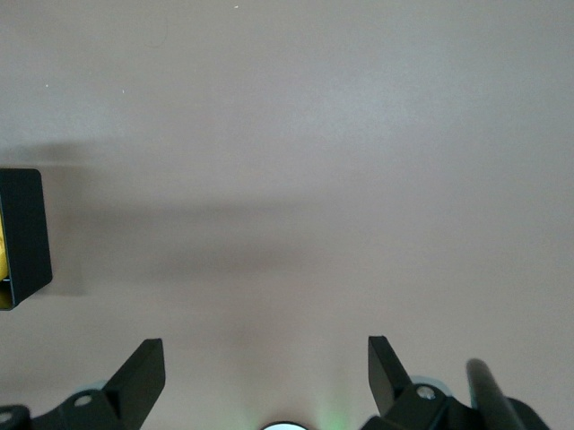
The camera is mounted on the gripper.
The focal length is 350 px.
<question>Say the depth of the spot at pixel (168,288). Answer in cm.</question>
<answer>Approximately 66.6 cm.</answer>
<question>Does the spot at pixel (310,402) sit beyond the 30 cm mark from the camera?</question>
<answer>Yes.</answer>
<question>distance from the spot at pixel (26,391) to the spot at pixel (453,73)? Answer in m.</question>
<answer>Approximately 1.036 m.</answer>
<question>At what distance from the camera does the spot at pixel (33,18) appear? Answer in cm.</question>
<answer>Approximately 58.7 cm.</answer>
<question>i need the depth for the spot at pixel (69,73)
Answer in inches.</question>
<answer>Approximately 23.6 in.</answer>
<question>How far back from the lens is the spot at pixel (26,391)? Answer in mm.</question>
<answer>Approximately 730 mm.</answer>
